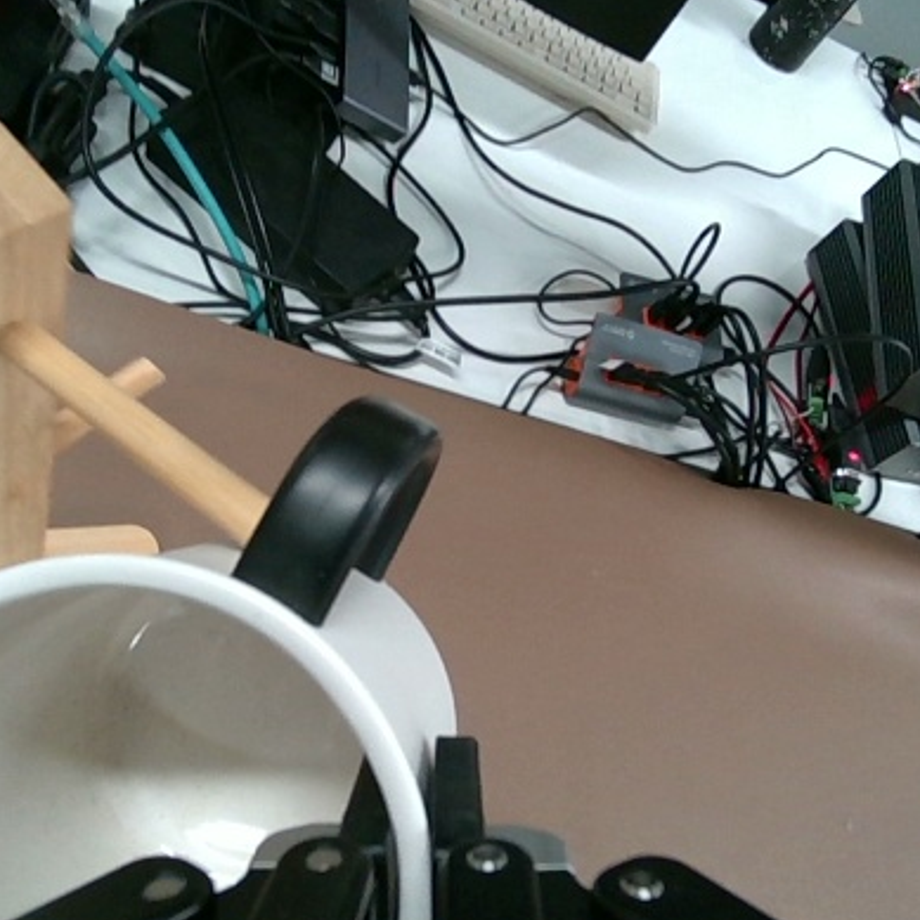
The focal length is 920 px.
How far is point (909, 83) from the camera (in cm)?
112.6
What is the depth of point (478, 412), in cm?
63.8
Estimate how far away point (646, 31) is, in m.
0.661
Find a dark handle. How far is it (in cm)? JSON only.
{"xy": [339, 516], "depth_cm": 14.1}
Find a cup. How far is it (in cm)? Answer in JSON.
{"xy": [86, 713], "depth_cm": 19.1}
